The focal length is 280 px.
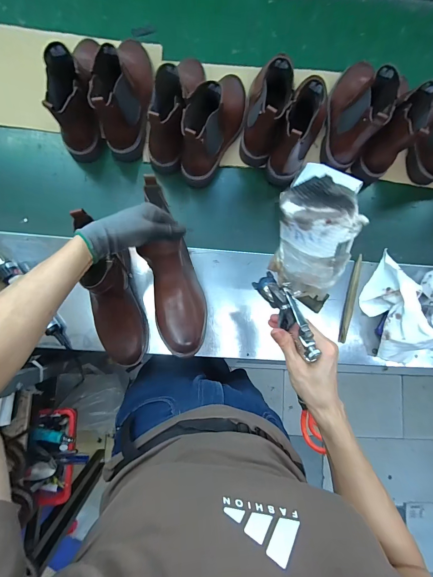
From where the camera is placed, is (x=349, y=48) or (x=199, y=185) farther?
(x=349, y=48)

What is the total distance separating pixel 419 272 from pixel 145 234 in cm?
64.5

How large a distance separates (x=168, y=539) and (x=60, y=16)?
1050 mm

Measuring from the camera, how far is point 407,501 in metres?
1.408

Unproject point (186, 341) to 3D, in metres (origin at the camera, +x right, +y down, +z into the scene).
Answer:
(-0.051, 0.091, 0.473)

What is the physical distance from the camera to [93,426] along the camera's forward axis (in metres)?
0.818

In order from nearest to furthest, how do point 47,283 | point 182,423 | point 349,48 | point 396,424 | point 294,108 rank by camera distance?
point 47,283, point 182,423, point 294,108, point 349,48, point 396,424

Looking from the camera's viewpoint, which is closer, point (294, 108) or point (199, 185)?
point (294, 108)

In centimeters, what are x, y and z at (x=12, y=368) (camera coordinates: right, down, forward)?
(-20.7, 8.1, 28.0)

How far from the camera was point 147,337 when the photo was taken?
563 millimetres

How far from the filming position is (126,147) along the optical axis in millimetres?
626

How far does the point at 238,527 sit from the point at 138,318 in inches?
15.35

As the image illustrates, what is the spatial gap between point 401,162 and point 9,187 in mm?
946

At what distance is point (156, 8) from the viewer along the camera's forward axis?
71.2 cm

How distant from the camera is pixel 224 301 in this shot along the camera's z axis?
61.0 cm

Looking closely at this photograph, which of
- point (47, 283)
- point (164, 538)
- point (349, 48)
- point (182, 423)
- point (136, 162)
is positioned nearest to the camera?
point (164, 538)

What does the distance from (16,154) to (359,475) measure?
2.872ft

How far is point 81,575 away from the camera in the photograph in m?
0.163

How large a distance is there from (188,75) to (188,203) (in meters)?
0.295

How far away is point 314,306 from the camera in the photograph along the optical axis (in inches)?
23.47

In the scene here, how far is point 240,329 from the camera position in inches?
23.95

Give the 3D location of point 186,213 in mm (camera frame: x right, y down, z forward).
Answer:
(-69, -173, 638)
